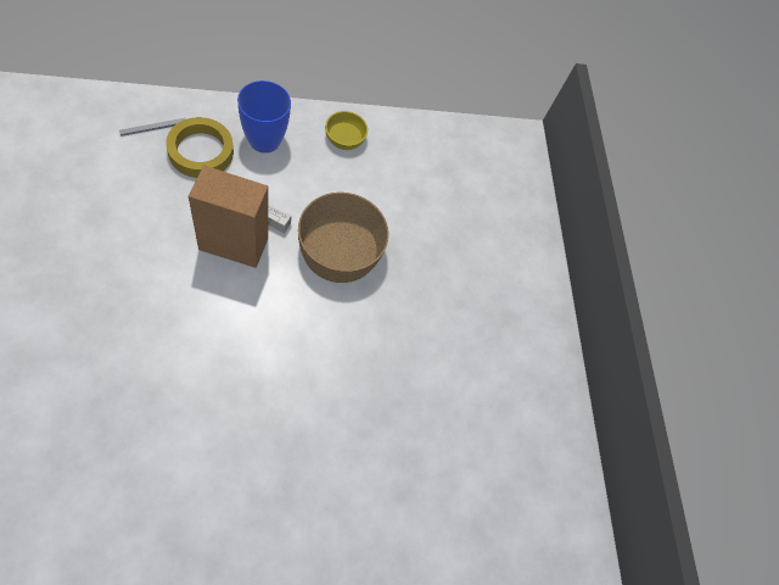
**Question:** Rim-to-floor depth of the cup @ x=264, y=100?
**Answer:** about 9.4 cm

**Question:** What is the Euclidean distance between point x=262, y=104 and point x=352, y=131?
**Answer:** about 16.2 cm

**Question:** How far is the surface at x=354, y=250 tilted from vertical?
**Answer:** about 90°

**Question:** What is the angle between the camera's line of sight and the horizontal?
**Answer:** about 63°

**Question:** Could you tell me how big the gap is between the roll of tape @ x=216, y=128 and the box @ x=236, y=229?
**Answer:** about 8.3 cm

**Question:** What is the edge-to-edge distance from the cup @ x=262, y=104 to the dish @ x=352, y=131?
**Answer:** about 6.8 cm

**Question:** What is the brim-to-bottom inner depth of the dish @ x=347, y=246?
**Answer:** about 5.5 cm

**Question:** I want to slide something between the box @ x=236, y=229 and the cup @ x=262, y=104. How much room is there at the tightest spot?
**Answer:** about 14.0 cm

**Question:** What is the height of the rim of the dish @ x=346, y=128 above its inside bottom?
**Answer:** about 2.1 cm

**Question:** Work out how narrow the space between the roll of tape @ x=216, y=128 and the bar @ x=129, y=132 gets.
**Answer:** about 1.0 cm

